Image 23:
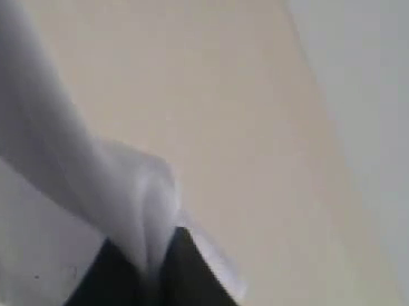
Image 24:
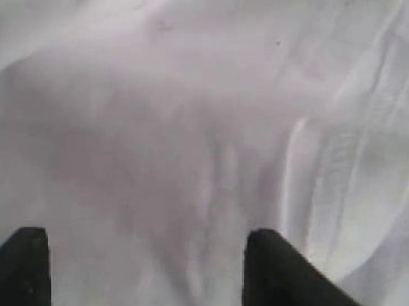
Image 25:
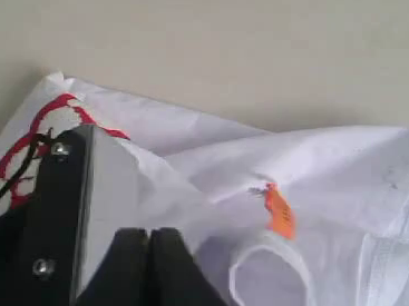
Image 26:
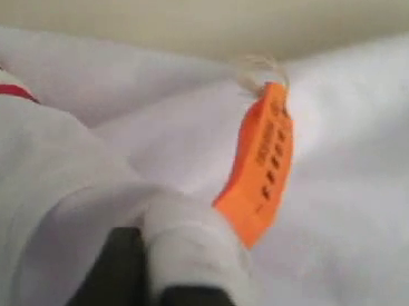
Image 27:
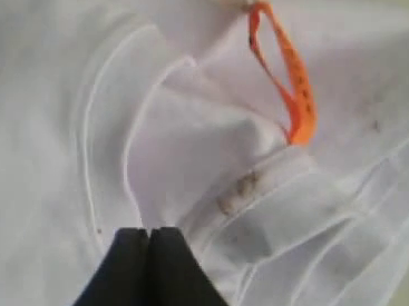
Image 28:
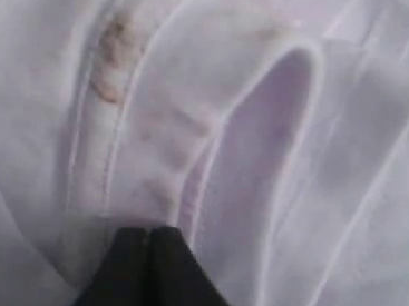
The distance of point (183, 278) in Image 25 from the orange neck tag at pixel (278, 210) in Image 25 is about 298 millimeters.
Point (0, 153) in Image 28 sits 104 millimeters from the camera.
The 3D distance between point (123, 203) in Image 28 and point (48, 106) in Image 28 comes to 25 millimeters.
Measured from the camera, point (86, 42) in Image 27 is 206 millimeters away.
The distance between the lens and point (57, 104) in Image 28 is 104 millimeters.
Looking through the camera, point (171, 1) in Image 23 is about 479 millimeters away.
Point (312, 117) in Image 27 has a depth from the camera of 214 millimeters.
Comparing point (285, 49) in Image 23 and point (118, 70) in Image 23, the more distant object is point (285, 49) in Image 23.
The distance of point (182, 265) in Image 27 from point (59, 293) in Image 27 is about 134 millimeters.
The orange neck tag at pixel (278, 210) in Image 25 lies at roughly 387 millimeters from the camera.
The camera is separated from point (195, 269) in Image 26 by 98 millimeters.
